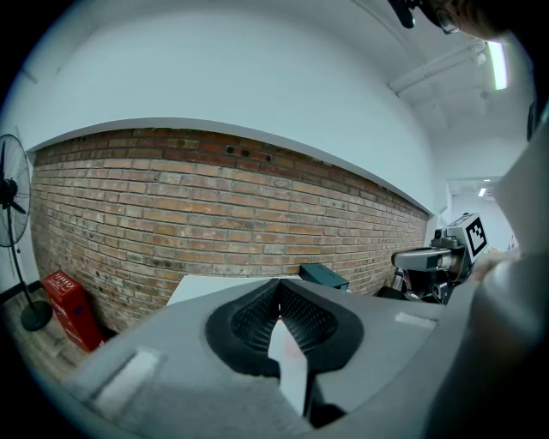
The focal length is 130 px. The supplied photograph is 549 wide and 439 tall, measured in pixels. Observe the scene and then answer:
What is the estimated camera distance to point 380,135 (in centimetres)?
70.8

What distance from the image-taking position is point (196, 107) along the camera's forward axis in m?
0.374

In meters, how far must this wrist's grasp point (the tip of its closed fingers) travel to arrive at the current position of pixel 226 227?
0.536

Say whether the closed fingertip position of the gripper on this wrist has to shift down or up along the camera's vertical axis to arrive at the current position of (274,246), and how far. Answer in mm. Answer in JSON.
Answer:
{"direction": "down", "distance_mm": 101}

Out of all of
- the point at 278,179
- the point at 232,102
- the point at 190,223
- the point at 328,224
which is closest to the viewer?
the point at 232,102

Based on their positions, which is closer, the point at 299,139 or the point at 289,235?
the point at 299,139

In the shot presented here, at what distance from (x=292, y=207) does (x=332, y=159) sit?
1.118ft

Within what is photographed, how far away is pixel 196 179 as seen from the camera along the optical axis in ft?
1.736

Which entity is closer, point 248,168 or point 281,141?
point 281,141

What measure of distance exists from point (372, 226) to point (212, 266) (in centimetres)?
117.5

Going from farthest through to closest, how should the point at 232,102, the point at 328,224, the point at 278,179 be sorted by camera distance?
the point at 328,224 → the point at 278,179 → the point at 232,102

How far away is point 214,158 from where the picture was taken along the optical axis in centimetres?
54.6

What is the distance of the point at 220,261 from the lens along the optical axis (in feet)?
1.923

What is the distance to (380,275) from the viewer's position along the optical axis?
1048mm

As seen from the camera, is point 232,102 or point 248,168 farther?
point 248,168

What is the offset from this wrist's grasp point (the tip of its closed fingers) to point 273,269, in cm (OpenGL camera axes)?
(-2.4, -23.3, -56.5)

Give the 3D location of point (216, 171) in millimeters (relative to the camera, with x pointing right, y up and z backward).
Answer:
(-278, 215, -555)

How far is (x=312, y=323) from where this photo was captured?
62 millimetres

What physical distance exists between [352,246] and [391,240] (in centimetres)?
65.3

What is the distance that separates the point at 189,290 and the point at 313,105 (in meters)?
1.038

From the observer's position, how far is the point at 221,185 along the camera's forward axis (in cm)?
56.8

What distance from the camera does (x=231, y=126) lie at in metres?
0.444

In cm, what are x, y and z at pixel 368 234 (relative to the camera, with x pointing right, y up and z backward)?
(74.4, -14.1, -91.4)

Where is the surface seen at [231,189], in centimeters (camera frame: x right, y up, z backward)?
(-21.1, 12.8, -58.3)

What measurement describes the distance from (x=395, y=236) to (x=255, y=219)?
1477mm

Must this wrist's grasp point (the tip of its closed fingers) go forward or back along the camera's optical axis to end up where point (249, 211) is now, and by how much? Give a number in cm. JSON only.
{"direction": "forward", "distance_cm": 50.7}

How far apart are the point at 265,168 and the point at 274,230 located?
1.041 ft
